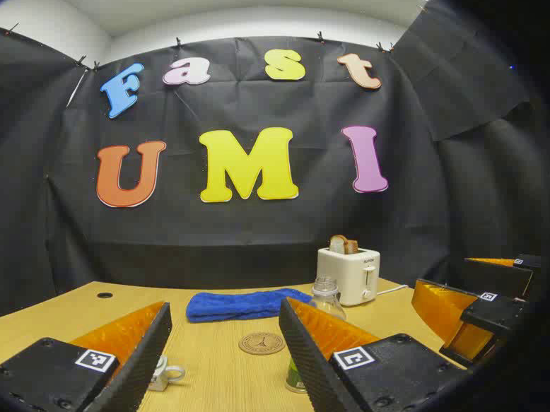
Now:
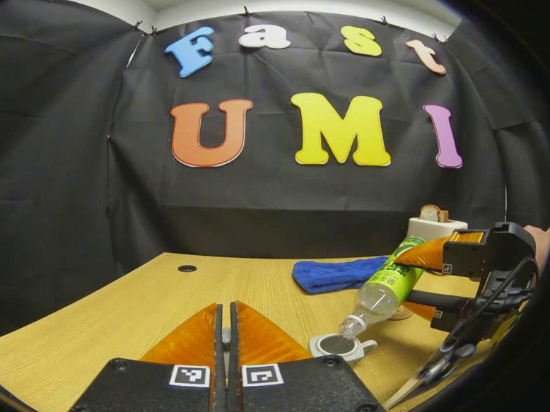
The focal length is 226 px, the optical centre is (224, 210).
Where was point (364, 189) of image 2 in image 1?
[269, 223]
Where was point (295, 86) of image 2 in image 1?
[206, 124]
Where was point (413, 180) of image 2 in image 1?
[325, 209]
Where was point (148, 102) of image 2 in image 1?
[80, 143]
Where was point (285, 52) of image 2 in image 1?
[203, 87]
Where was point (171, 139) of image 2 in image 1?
[96, 180]
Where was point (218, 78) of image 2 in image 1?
[140, 118]
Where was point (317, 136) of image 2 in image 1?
[221, 174]
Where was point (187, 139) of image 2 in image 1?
[109, 181]
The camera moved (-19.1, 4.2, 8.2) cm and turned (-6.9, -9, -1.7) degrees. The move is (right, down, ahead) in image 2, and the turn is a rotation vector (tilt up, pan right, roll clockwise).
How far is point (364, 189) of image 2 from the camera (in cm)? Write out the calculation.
Same point in image 1: (269, 223)
Lens distortion: too large to triangulate
Depth ~ 62.2 cm
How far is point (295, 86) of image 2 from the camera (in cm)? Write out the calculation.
Same point in image 1: (206, 124)
Lens distortion: too large to triangulate
Depth ~ 67.8 cm
